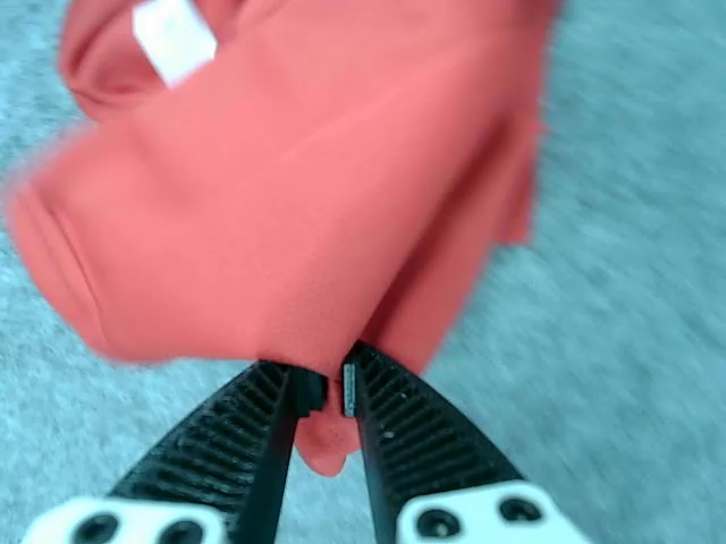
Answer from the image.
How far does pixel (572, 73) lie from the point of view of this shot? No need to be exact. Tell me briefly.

18 centimeters or so.

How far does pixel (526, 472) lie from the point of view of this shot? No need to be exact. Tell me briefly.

23 centimeters or so.

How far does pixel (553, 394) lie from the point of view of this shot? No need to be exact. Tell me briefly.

22 centimeters or so.

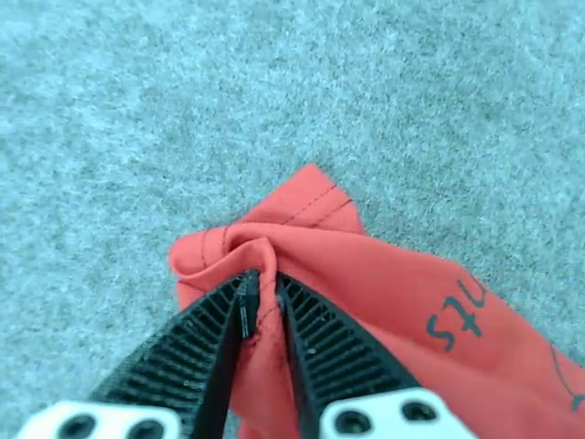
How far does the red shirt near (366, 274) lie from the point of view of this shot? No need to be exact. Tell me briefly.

13 centimeters or so.

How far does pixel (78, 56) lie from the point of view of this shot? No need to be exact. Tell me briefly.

13 centimeters or so.

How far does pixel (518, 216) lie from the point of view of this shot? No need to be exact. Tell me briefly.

16 centimeters or so.

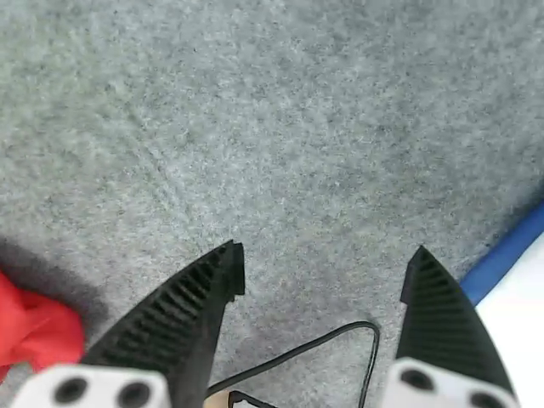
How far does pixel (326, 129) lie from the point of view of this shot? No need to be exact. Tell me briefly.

20 centimeters or so.

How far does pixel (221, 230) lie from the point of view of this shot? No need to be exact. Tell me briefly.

22 centimeters or so.

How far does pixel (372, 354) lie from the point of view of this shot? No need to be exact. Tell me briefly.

26 centimeters or so.

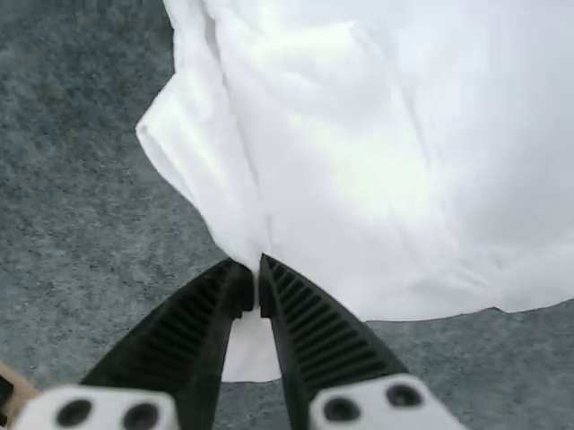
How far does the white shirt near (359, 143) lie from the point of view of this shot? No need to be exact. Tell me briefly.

16 centimeters or so.

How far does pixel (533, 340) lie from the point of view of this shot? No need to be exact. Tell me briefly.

22 centimeters or so.

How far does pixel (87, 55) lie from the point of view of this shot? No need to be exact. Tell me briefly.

15 centimeters or so.

